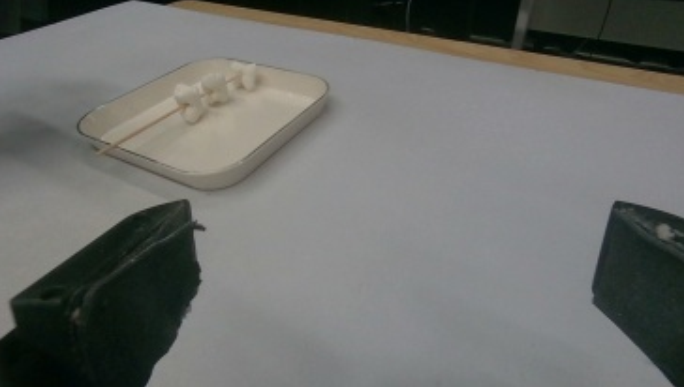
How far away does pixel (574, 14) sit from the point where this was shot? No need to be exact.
145 centimetres
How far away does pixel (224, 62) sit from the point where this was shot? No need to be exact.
38 centimetres
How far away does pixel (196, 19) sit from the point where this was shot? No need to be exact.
54 centimetres
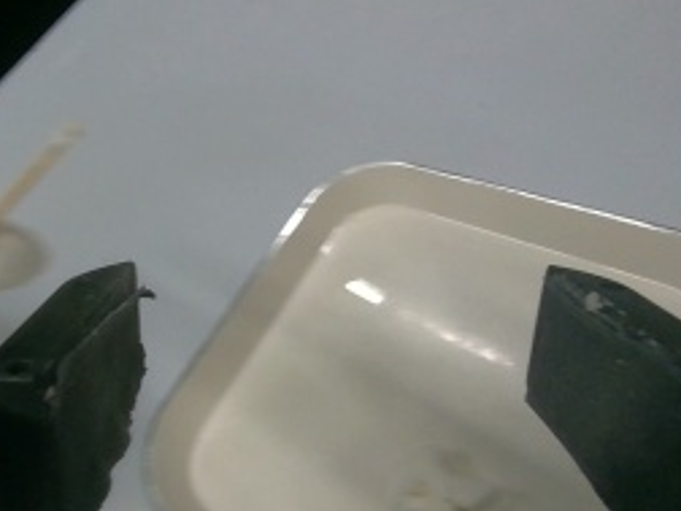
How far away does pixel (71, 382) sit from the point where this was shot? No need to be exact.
7 centimetres
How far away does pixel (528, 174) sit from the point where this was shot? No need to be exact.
23 centimetres
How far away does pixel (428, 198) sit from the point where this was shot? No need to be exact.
23 centimetres
